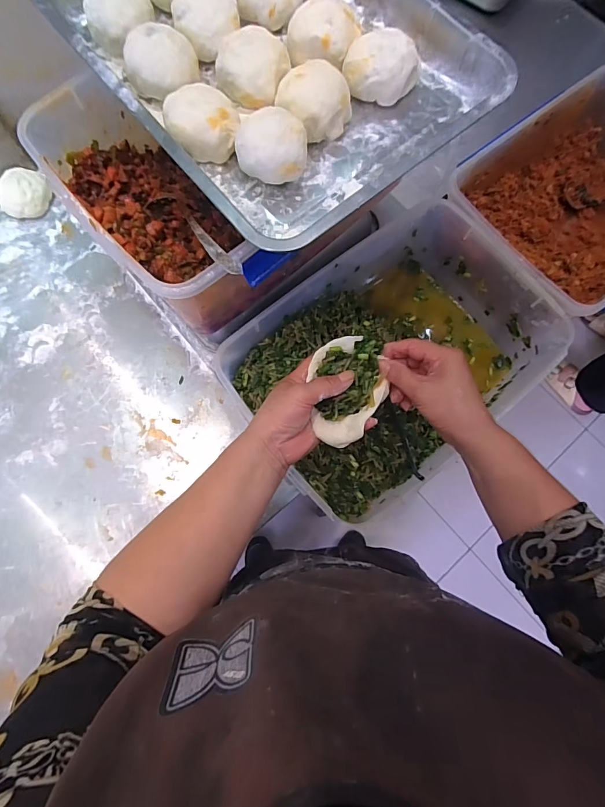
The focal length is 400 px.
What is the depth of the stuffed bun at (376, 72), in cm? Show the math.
Endpoints: (384, 27), (384, 107)
Actual size ≈ 8.5 cm
Size in the image = 107 - 27 = 80 px
Depth = focal length · actual size / size in the image = 400 · 8.5 / 80 = 42.5 cm
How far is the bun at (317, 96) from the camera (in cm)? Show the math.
Endpoints: (312, 59), (312, 143)
Actual size ≈ 8.6 cm
Size in the image = 143 - 59 = 84 px
Depth = focal length · actual size / size in the image = 400 · 8.6 / 84 = 41.0 cm
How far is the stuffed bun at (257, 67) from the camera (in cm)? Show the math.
Endpoints: (252, 25), (252, 110)
Actual size ≈ 8.9 cm
Size in the image = 110 - 25 = 85 px
Depth = focal length · actual size / size in the image = 400 · 8.9 / 85 = 41.9 cm
